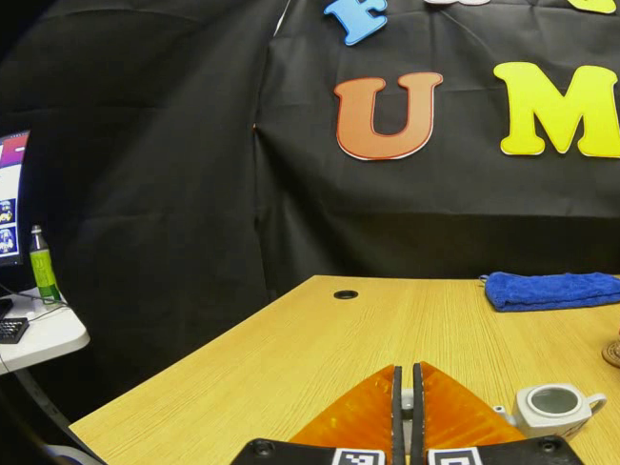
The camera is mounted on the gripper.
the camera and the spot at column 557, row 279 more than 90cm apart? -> No
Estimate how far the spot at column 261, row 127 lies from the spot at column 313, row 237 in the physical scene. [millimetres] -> 419mm
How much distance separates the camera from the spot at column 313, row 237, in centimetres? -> 87.1cm
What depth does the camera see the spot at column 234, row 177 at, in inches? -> 33.1in
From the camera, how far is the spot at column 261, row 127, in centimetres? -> 88.2cm
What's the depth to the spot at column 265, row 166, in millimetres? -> 891mm
